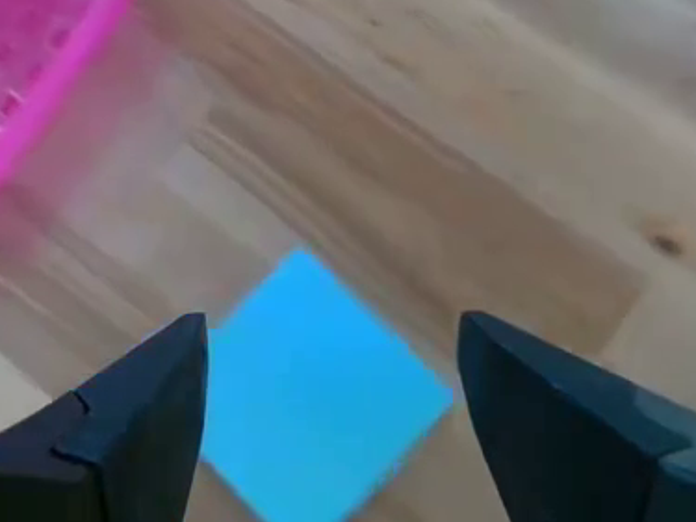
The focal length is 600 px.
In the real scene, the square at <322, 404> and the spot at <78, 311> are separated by 96 mm, point to point.
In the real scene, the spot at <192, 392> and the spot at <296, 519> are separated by 139 mm, point to point.
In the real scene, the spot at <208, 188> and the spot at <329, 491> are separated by 118 mm, point to point.
